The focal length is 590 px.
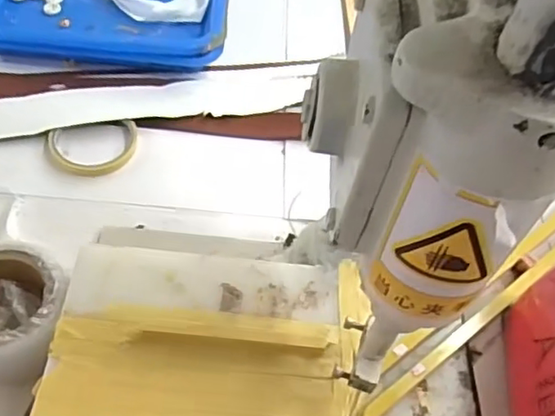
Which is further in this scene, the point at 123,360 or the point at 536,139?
the point at 123,360

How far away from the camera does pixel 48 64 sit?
647 mm

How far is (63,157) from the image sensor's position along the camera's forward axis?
575mm

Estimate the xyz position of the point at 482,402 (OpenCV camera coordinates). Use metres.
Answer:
(0.141, 0.135, 0.412)

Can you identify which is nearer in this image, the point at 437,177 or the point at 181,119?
the point at 437,177

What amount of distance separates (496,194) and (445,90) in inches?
1.70

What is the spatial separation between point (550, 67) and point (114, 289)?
0.332 m

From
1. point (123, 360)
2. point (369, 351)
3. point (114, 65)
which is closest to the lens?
point (369, 351)

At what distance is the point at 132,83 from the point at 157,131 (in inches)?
3.19

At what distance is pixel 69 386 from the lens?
1.266 feet

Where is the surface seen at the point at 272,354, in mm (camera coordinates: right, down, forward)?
(-4, 105, 418)

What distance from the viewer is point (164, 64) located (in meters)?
0.662

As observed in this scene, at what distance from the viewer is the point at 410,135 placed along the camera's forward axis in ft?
0.735

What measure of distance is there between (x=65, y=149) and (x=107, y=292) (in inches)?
8.40

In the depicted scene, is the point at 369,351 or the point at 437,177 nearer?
the point at 437,177

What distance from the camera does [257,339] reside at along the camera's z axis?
16.59 inches

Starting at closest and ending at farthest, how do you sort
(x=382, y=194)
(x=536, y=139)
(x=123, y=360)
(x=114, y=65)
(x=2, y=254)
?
1. (x=536, y=139)
2. (x=382, y=194)
3. (x=123, y=360)
4. (x=2, y=254)
5. (x=114, y=65)

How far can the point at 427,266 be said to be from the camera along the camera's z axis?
0.251 metres

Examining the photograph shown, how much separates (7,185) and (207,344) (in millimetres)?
270

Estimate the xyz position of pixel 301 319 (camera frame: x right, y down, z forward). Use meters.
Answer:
(0.017, 0.083, 0.439)

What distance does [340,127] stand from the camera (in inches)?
10.33

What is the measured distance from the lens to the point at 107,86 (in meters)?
0.636

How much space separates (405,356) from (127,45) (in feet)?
1.496
